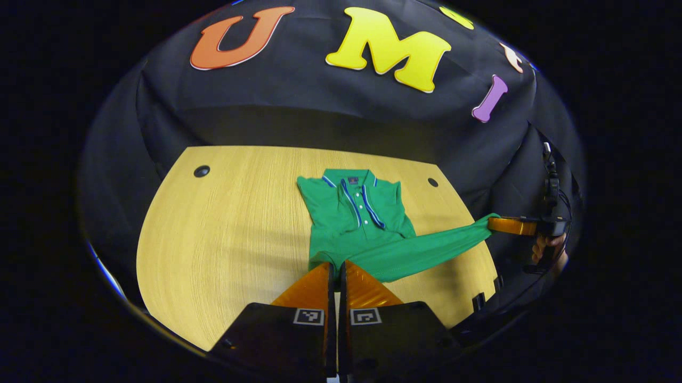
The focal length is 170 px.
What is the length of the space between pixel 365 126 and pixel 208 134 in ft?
1.73

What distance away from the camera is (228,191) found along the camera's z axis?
0.37 meters

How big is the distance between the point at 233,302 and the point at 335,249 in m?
0.24

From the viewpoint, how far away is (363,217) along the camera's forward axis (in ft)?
1.30

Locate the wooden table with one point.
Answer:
(224, 223)

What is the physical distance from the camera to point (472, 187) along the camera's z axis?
0.62m

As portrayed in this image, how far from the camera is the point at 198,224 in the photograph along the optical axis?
0.917 ft

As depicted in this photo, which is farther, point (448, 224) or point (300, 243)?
point (448, 224)

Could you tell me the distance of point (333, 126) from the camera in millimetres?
496

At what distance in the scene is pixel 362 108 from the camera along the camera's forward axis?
1.458 ft

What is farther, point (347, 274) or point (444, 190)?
point (444, 190)

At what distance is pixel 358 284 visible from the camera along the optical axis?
0.10 meters

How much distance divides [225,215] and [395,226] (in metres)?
0.40

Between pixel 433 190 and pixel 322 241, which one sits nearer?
pixel 322 241

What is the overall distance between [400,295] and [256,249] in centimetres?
30.9

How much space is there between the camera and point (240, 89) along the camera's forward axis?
0.32 meters

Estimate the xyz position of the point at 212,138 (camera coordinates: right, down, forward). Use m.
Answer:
(-0.428, -0.215, 0.427)

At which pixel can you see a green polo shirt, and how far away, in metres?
[357, 213], 0.385 metres

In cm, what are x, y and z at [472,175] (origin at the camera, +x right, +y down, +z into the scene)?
(58.7, -9.2, 58.4)
